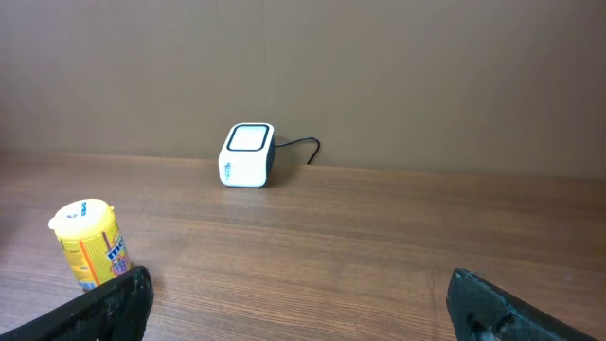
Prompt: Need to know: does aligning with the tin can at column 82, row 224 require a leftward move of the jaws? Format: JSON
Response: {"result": true}

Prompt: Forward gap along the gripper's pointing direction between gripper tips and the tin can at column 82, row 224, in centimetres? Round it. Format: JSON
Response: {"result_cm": 19}

